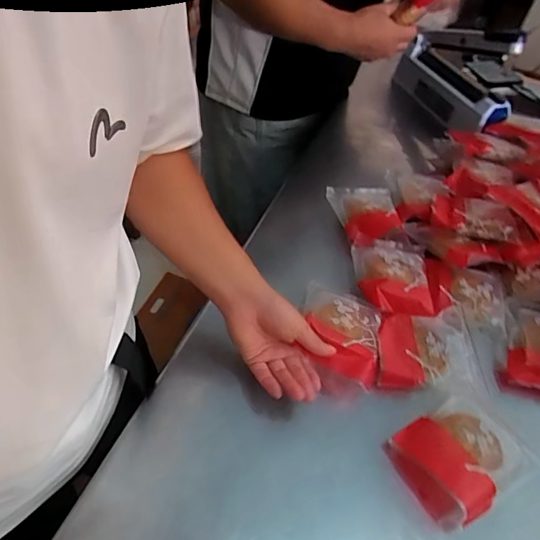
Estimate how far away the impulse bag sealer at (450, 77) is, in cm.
78.8
